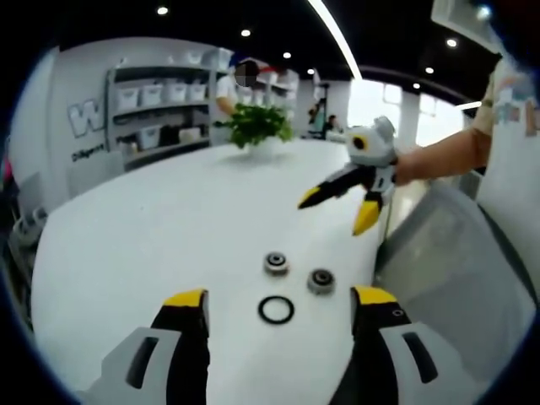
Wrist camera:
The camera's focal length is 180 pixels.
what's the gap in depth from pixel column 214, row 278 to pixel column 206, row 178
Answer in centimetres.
40.0 centimeters

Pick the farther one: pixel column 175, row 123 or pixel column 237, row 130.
pixel column 175, row 123

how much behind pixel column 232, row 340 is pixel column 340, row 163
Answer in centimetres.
77.4 centimeters

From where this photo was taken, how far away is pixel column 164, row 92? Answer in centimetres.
150.7 centimeters

